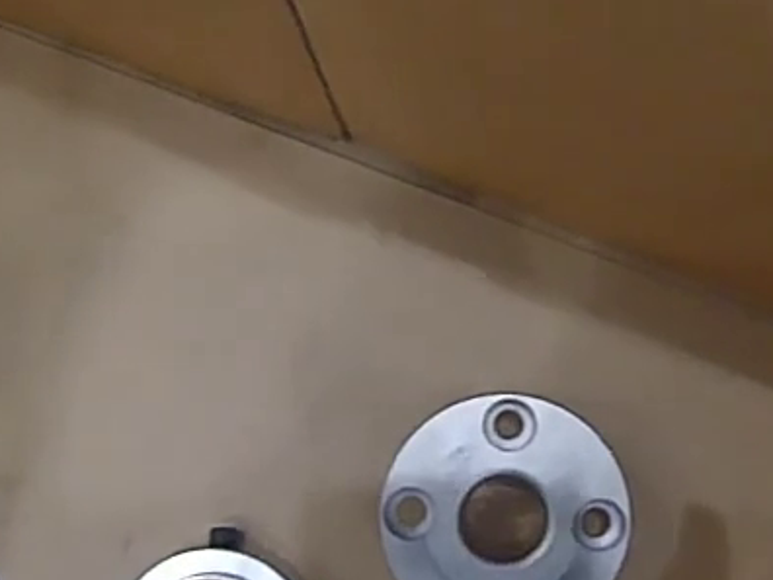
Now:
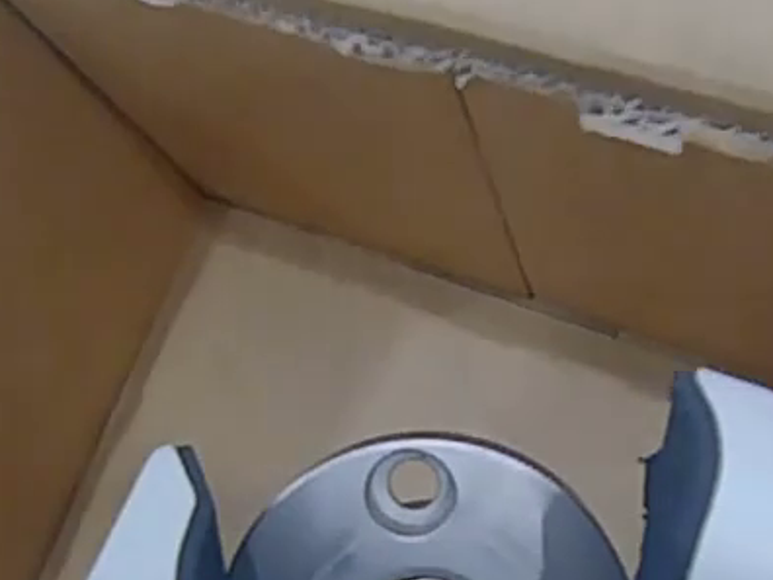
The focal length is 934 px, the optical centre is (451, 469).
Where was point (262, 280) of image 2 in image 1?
out of view
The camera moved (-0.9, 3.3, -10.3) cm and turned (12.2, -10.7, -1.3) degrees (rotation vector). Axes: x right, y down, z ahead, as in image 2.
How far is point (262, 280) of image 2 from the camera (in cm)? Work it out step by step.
Same point in image 1: out of view, so can't triangulate
Depth ≈ 36.9 cm
